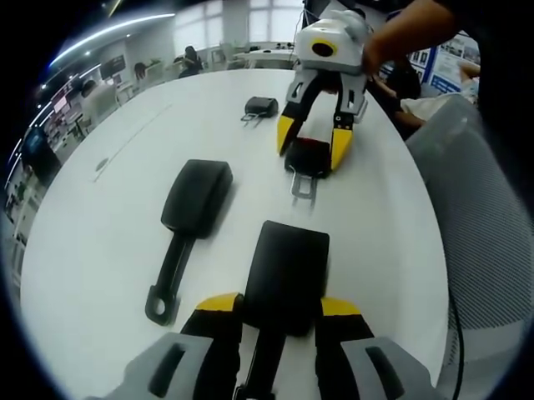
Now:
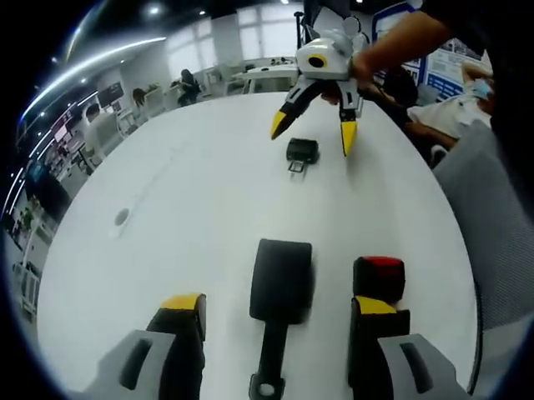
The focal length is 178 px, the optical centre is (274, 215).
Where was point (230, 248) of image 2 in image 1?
[176, 173]
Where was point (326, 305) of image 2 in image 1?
[244, 224]
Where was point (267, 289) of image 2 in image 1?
[185, 192]
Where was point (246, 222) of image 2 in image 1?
[195, 155]
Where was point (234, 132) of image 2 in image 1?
[213, 95]
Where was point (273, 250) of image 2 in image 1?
[201, 163]
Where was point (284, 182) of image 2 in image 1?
[239, 127]
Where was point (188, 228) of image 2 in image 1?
[149, 162]
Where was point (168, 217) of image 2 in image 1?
[137, 155]
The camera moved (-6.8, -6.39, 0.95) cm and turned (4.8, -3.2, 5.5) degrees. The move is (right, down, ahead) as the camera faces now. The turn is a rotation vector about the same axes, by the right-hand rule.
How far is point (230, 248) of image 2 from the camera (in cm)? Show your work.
Same point in image 1: (176, 173)
Lens distortion: too large to triangulate
Depth by eye ≈ 20.0 cm
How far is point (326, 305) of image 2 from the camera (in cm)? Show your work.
Same point in image 1: (244, 224)
Lens distortion: too large to triangulate
Depth by eye ≈ 15.3 cm
